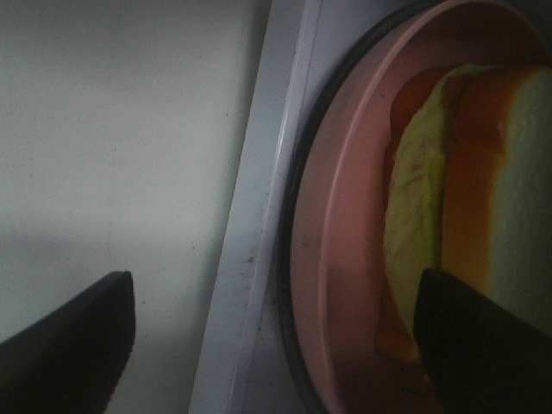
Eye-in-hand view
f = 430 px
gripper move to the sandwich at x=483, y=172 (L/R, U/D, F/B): 0.078 metres right; 0.021 metres up; 0.049 metres forward
